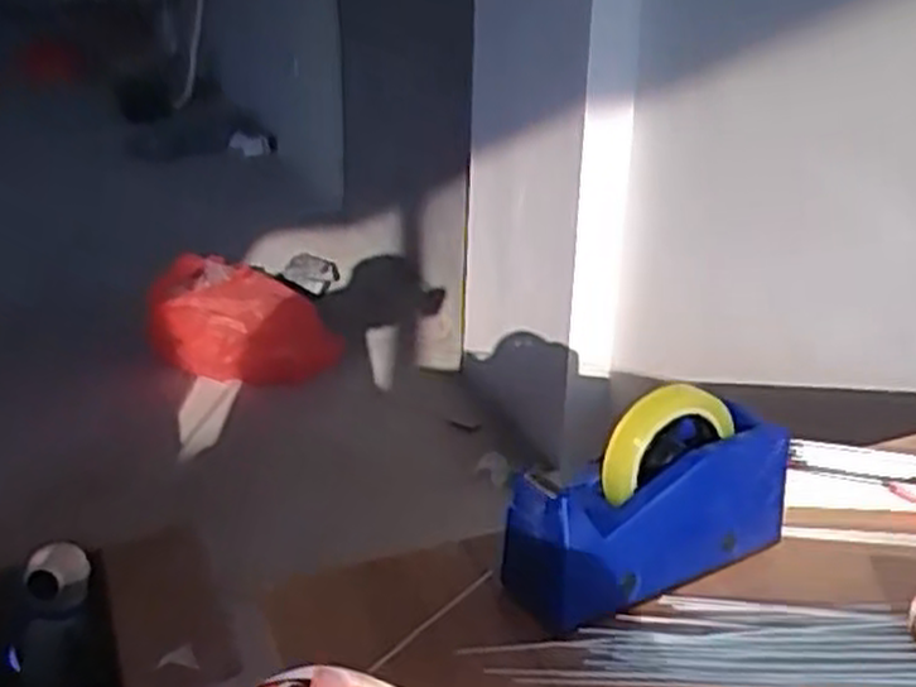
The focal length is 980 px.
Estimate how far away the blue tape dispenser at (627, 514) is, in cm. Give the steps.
Endpoints: (500, 566), (790, 441)
Real size ~ 21.1 cm
Apparent size = sqrt((790 - 500)**2 + (566 - 441)**2) = 316 px
Distance from the camera = focal length * real size / apparent size = 980 * 21.1 / 316 = 65.4 cm
